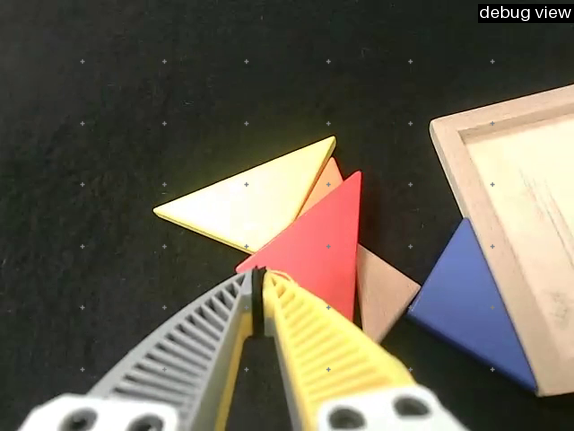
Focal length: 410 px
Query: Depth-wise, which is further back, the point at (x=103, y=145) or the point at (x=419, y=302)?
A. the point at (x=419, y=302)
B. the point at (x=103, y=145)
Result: B.
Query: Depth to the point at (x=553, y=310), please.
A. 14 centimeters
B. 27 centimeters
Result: A.
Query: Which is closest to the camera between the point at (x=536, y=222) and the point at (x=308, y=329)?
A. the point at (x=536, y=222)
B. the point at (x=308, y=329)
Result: B.
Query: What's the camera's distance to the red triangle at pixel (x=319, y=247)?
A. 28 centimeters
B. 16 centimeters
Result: B.
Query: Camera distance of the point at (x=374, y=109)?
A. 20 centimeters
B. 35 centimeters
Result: A.
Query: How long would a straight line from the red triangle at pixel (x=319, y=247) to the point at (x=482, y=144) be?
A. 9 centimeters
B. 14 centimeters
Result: A.
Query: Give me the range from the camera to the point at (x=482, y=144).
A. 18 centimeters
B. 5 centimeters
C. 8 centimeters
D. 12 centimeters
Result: A.
